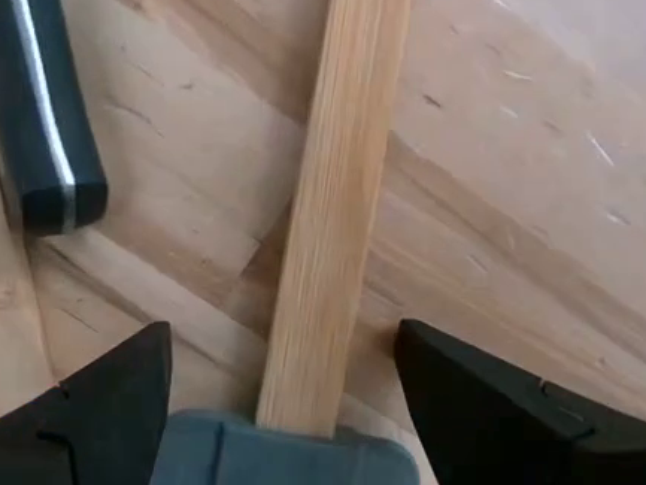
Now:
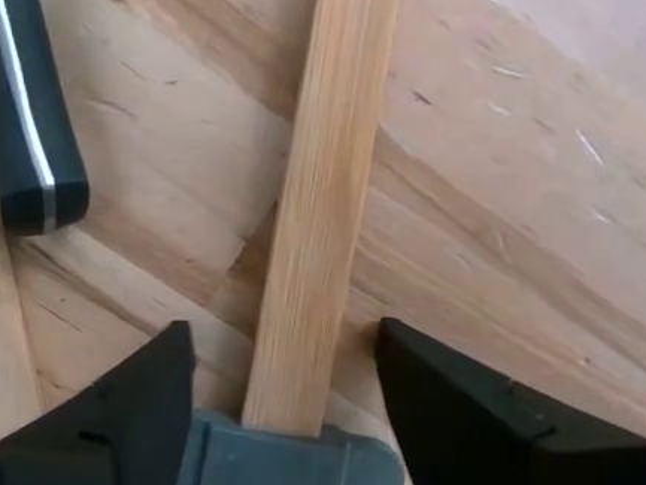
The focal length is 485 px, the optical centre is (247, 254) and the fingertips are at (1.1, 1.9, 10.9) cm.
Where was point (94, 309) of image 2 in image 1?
[110, 310]
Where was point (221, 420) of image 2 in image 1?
[235, 420]
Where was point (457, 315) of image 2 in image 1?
[469, 316]
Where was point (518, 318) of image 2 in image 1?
[530, 318]
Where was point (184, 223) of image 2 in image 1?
[198, 224]
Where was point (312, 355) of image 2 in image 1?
[326, 355]
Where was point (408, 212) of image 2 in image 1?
[419, 214]
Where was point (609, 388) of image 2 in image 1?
[623, 389]
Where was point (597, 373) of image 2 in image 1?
[611, 374]
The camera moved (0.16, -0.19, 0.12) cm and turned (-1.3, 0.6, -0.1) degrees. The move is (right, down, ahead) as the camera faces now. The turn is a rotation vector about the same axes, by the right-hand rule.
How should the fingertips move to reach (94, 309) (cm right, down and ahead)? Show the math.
In image 1: (110, 310)
Lens distortion: small
Corrected for the turn = (110, 310) rotated by (1.3, -0.6, 0.1) degrees = (105, 299)
Shift in x = 105 − 94 = 11 px
Pixels from centre = 105 − 247 = -142 px
Depth = (focal length × move right − pixels from centre × move ahead) / shift = (485 × 0.16 − (-142) × 0.12) / 11 = (77.6 − (-17.04)) / 11 = 94.64 / 11 = 8.6 cm
Right of the camera = (x − centre x) × depth / focal length = (94 − 247) × 8.6 / 485 = -2.7 cm
Down from the camera = (y − centre y) × depth / focal length = (309 − 254) × 8.6 / 485 = 1.0 cm
Offset = (right, down, depth) − fingertips = (-2.7, 1.0, 8.6) − (1.1, 1.9, 10.9) = (-3.8, -0.9, -2.3) cm
Between the fingers? maybe
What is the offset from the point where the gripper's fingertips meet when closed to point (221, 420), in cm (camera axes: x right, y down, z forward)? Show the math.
In image 1: (235, 420)
Lens distortion: small
Corrected for the turn = (235, 420) rotated by (1.3, -0.6, 0.1) degrees = (230, 408)
Shift in y = 408 − 420 = -12 px
Pixels from centre = 408 − 254 = 154 px
Depth = (focal length × move down − pixels from centre × move ahead) / shift = (485 × (-0.19) − 154 × 0.12) / (-12) = (-92.15 − 18.48) / (-12) = -110.63 / (-12) = 9.2 cm
Right of the camera = (x − centre x) × depth / focal length = (221 − 247) × 9.2 / 485 = -0.5 cm
Down from the camera = (y − centre y) × depth / focal length = (420 − 254) × 9.2 / 485 = 3.1 cm
Offset = (right, down, depth) − fingertips = (-0.5, 3.1, 9.2) − (1.1, 1.9, 10.9) = (-1.6, 1.2, -1.7) cm
Between the fingers? yes
